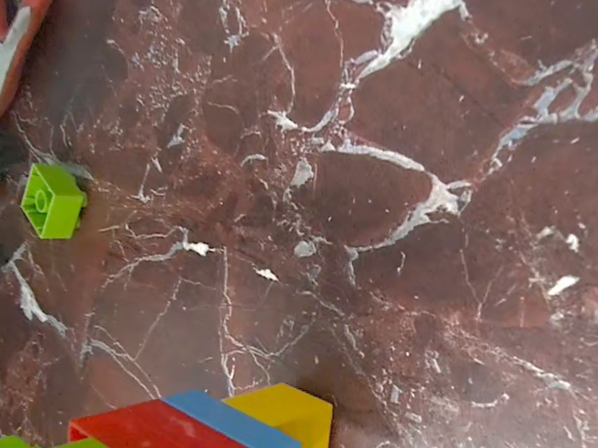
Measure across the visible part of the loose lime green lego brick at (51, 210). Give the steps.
Real size ≈ 4.3 cm
Edge pixels: (44, 238), (63, 167)
Apparent size = sqrt((63 - 44)^2 + (238 - 167)^2) = 73 px
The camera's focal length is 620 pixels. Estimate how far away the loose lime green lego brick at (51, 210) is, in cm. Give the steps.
Depth = focal length * real size / apparent size = 620 * 4.3 / 73 = 36.5 cm
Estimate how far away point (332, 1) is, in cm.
26.3
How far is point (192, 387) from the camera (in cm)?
34.4
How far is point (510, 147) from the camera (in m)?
0.22
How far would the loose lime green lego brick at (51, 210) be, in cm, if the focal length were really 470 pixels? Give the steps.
Depth = focal length * real size / apparent size = 470 * 4.3 / 73 = 27.7 cm
